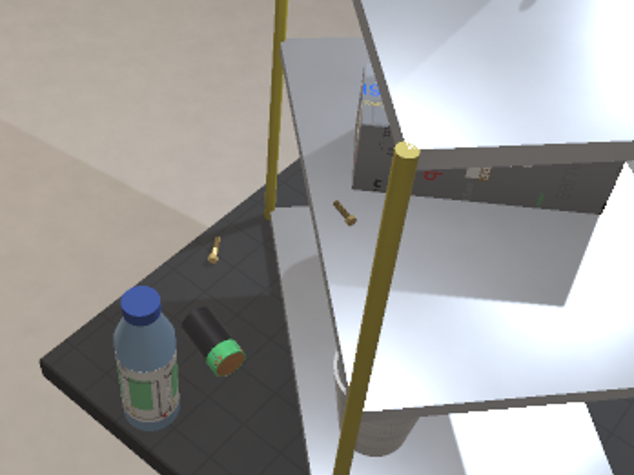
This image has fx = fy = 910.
Between the bottle located at x=146, y=361 and the battery located at x=214, y=341, which is nearer the lens? -> bottle
Tell me the distance from the camera to point x=352, y=39. Report lengths in centimetres. Leave out the unit. -> 82.3
Compute the depth of point x=296, y=261 in camera coordinates. Report lengths in centimetres. Leave out the unit. -> 92.9
